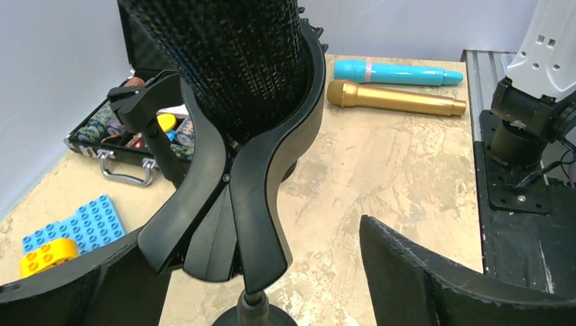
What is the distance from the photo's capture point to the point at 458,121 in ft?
1.85

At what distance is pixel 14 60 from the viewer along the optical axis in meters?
0.54

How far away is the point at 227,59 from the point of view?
3.33 inches

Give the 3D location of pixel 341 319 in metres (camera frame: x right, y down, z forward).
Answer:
(0.060, 0.177, 0.371)

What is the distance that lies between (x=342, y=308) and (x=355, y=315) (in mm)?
15

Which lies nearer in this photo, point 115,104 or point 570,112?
point 115,104

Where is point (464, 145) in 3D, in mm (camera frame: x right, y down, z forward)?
(280, -27, 526)

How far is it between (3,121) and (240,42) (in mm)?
645

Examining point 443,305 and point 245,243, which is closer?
point 443,305

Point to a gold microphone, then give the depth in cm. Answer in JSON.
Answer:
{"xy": [394, 97], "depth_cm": 57.9}

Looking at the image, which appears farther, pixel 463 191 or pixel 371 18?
pixel 371 18

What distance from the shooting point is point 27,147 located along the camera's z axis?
575 millimetres

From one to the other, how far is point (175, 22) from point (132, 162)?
544mm

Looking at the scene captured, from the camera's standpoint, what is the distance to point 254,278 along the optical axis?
0.11m

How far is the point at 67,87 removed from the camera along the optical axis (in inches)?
24.92

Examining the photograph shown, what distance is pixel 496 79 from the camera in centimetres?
62.0

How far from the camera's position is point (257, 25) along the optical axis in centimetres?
7.9

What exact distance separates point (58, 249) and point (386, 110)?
1.761 feet
